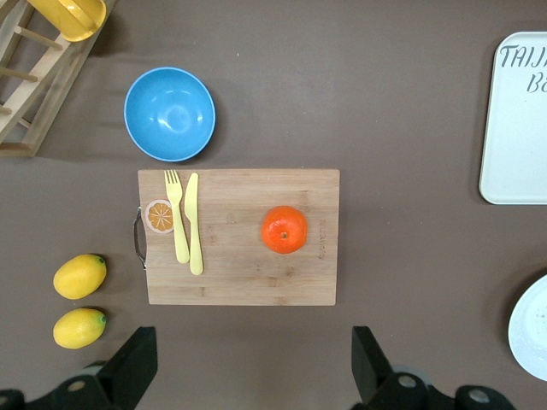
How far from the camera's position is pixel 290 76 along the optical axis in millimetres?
522

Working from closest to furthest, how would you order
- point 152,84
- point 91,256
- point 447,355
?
point 152,84, point 91,256, point 447,355

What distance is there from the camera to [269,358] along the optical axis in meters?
0.613

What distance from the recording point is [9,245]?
57.8 centimetres

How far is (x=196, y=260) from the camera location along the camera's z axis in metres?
0.563

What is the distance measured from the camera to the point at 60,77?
50.9cm

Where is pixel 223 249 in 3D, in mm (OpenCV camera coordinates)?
(-90, 70, 564)

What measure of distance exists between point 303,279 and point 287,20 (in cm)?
41.8

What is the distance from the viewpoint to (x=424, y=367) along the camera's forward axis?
613 mm

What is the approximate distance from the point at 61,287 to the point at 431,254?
24.33 inches

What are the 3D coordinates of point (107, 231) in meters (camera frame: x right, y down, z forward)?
(-0.293, 0.039, 0.571)

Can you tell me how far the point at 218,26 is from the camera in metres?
0.510

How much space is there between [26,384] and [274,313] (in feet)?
1.635

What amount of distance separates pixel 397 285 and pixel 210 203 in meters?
0.356

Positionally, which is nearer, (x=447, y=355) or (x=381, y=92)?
(x=381, y=92)

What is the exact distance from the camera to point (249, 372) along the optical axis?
61.9 cm

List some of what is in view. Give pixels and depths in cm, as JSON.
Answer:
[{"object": "cream rectangular tray", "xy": [514, 119], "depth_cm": 52.7}, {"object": "wooden cutting board", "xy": [240, 237], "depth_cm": 55.9}]

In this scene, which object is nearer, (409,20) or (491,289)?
(409,20)
